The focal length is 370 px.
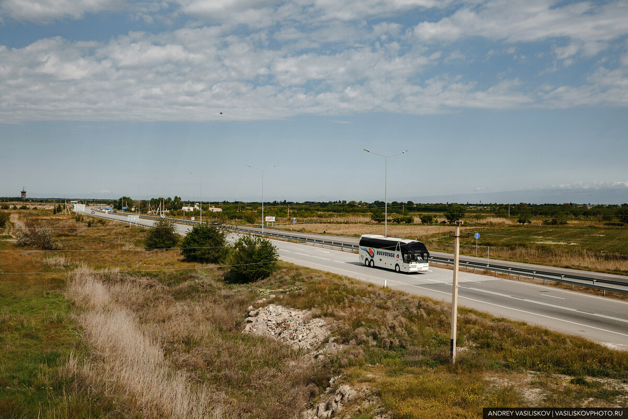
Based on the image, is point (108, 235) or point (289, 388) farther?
point (108, 235)

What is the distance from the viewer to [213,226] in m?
43.3

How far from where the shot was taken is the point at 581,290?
25531 mm

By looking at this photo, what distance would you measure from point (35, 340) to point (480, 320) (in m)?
22.0

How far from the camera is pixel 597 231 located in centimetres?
6769

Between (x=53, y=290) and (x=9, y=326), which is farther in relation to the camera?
(x=53, y=290)

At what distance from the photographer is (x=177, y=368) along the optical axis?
655 inches

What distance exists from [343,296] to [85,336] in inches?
586

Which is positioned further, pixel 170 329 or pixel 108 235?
pixel 108 235

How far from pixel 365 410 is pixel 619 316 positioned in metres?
16.4

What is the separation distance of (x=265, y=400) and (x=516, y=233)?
2638 inches

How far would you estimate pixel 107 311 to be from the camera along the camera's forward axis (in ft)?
76.9

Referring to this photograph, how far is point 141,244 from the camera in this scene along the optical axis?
50.7m

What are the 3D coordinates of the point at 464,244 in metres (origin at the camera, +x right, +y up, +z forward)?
(23.03, -5.27, 56.25)

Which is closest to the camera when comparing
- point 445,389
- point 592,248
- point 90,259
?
point 445,389

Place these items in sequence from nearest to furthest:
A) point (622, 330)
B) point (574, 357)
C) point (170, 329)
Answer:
point (574, 357), point (622, 330), point (170, 329)

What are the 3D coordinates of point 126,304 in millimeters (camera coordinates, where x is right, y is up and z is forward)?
(-13324, -6783, 26266)

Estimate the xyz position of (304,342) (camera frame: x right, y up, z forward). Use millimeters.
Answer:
(-497, -7237, 20000)

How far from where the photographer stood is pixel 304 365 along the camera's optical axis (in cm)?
1700

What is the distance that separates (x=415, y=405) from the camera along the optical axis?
1054 cm

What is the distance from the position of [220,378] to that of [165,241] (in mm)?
36541

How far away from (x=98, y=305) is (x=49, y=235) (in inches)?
1055

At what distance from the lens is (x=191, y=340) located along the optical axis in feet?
65.5
